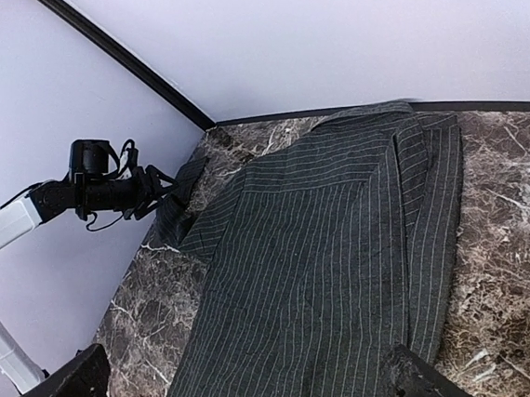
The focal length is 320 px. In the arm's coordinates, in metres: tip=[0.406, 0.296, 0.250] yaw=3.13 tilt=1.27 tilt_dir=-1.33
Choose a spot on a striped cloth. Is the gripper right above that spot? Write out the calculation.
Striped cloth: pixel (325, 243)
Spot straight below the gripper: (410, 393)
Gap right in the image ≈ -0.057 m
Gap up in the image ≈ 0.193 m
Image right, in the arm's axes = (cos(yaw), sin(yaw)) = (cos(3.13), sin(3.13)) = (-1.000, 0.012)
Image up, in the arm's axes = (-sin(yaw), cos(yaw)) = (-0.012, -1.000)
Move = gap right × image right + gap up × image up = -0.057 × (-1.000, 0.012) + 0.193 × (-0.012, -1.000) = (0.055, -0.194) m
New position = tip + move = (0.406, 0.296) + (0.055, -0.194) = (0.461, 0.102) m
Distance to move = √(0.055² + (-0.194)²) = 0.202 m
Lined up (within 0.02 m)? 0.202 ≥ 0.02, so no
